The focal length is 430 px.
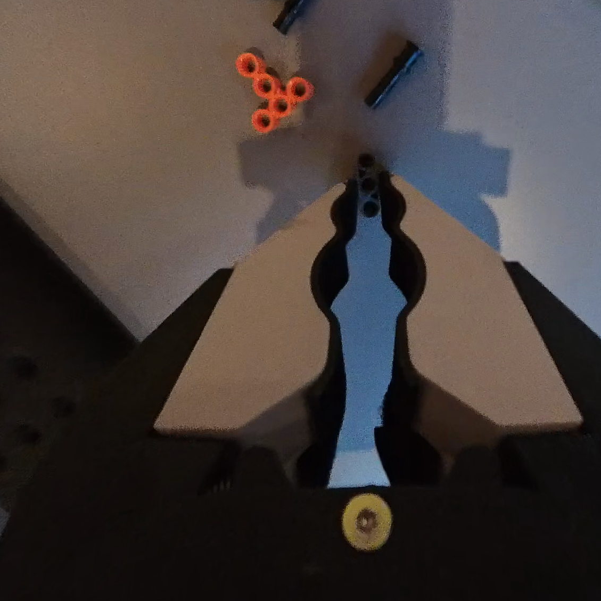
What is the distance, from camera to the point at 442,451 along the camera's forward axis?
7.6 centimetres

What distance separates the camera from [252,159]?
0.506 ft

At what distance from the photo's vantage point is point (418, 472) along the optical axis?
0.192 m

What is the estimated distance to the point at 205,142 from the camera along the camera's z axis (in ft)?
0.513

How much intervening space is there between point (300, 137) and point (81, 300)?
112mm

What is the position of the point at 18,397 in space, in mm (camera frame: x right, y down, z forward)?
(-108, 34, 203)

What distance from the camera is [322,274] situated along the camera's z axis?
0.098 m

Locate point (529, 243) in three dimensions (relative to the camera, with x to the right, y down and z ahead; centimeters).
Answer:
(8.2, -2.1, 14.1)

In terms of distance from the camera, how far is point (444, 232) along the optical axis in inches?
3.93

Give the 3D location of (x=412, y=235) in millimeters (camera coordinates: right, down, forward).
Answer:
(28, -17, 100)

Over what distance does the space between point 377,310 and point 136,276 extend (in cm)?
9.9

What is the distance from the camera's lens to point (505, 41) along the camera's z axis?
0.376ft

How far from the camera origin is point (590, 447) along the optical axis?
6.0 cm

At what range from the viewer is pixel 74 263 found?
0.194m

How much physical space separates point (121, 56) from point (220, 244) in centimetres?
7.4

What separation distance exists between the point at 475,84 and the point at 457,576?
0.425 feet
